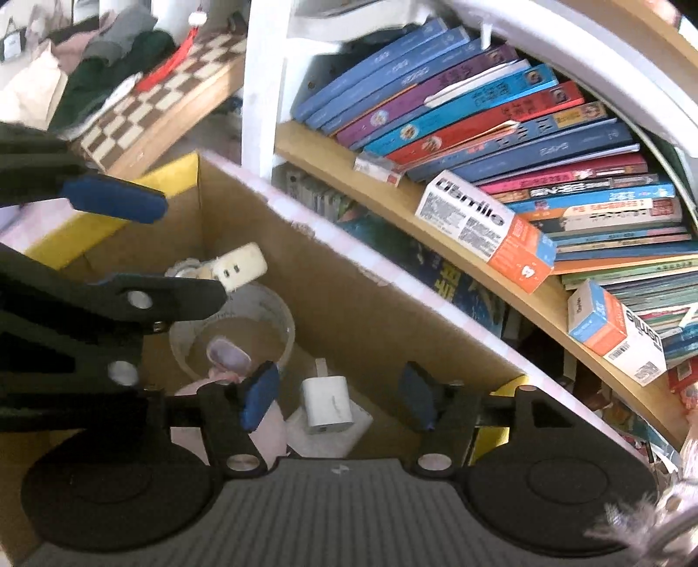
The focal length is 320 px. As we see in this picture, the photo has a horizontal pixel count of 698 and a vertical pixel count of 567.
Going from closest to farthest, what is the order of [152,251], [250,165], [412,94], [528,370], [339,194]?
[528,370] → [152,251] → [412,94] → [250,165] → [339,194]

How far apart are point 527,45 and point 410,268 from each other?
29.3cm

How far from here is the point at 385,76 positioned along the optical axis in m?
0.30

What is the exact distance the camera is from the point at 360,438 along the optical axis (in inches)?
8.13

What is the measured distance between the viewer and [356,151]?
1.226 ft

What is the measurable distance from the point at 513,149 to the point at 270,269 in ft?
0.83

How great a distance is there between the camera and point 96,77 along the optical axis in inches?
12.03

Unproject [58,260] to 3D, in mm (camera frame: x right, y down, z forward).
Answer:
(-161, -17, 136)

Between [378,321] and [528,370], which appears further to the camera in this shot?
[378,321]

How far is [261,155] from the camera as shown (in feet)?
1.18

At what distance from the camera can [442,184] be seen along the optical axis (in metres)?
0.29

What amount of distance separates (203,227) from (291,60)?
23.9cm

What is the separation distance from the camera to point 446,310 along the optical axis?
14.7cm

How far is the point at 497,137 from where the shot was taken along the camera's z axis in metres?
0.26

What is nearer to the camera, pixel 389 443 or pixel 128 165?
pixel 389 443

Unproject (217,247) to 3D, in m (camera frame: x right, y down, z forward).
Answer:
(-0.092, -0.033, 0.237)

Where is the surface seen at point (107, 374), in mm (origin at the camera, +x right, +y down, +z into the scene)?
(-53, 20, 60)

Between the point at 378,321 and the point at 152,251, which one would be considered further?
the point at 152,251

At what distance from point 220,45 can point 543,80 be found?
15.45 inches

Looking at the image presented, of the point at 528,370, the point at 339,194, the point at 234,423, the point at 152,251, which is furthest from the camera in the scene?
the point at 339,194

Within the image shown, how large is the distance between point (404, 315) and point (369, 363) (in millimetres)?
53

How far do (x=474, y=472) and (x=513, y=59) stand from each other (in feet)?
1.06

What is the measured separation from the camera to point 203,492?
1.76 inches
